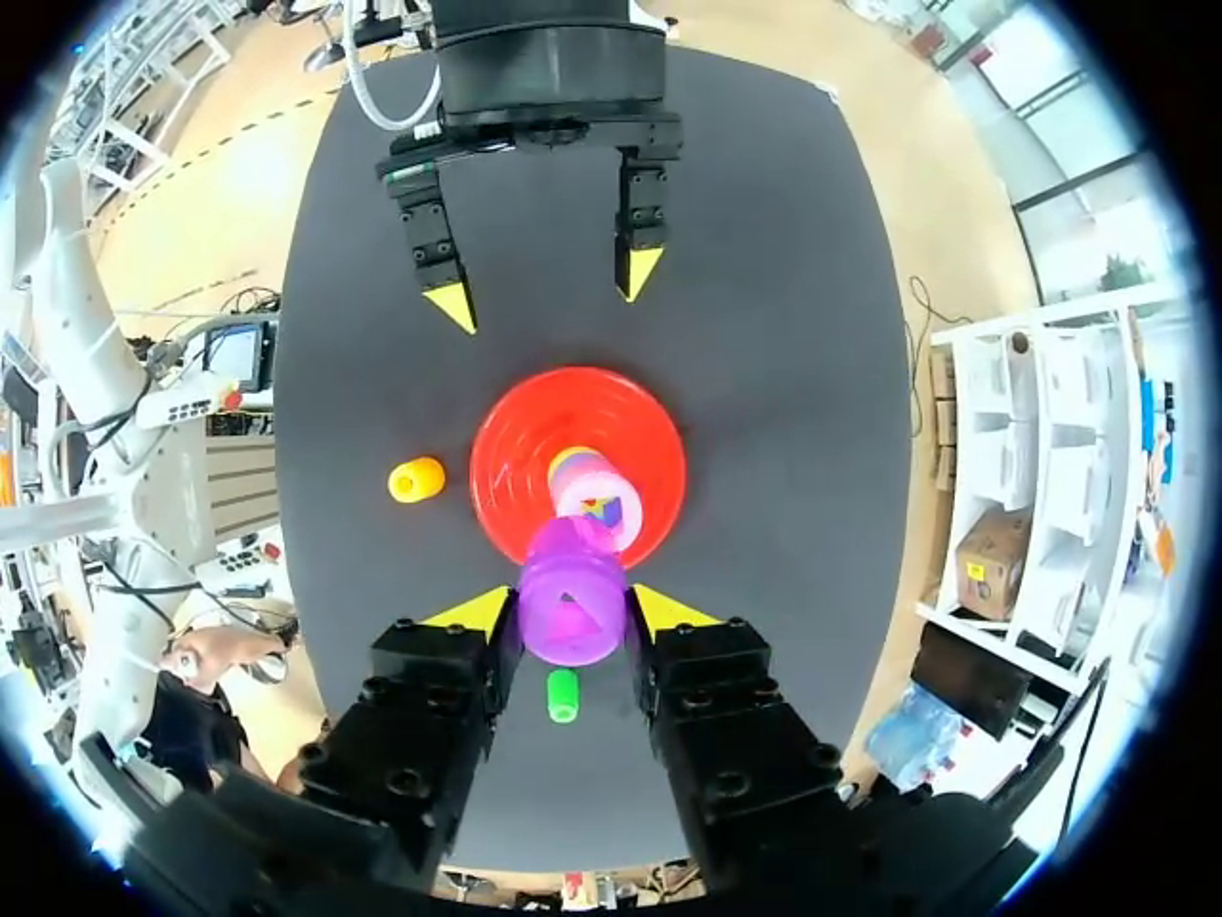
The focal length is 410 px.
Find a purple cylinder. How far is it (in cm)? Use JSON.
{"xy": [575, 581], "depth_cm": 10.0}
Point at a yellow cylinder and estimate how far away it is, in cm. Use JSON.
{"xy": [417, 478], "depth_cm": 26.9}
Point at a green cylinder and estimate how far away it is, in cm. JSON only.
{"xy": [562, 682], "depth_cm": 31.8}
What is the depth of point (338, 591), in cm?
32.4
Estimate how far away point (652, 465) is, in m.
0.306
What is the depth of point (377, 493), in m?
0.322
